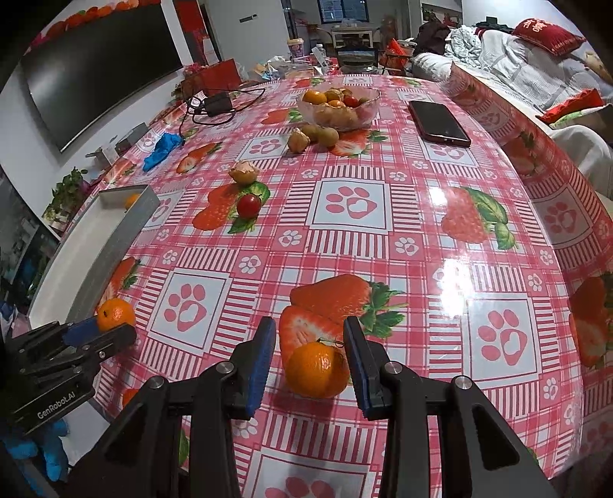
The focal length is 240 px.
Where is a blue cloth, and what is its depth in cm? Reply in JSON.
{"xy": [169, 140], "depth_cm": 37.3}
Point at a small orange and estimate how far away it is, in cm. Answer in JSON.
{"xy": [316, 371], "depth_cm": 9.5}
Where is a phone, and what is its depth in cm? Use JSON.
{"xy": [437, 125], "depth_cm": 27.0}
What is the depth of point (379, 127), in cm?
29.4
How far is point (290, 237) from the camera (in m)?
0.199
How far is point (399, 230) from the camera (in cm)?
18.6
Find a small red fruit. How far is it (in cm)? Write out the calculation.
Location: (249, 204)
Edges: (243, 218), (254, 194)
Size in pixels = √((254 − 243)² + (218 − 194)²) = 26 px
Actual size ≈ 2.4 cm
Distance from the camera = focal length × actual size ÷ size in pixels = 240 × 2.4 ÷ 26 = 22.2 cm
